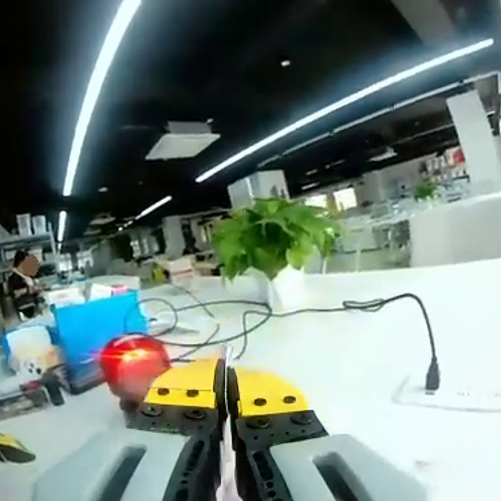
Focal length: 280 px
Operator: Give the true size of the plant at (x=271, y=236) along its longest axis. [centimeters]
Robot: Around 29.2 cm long.
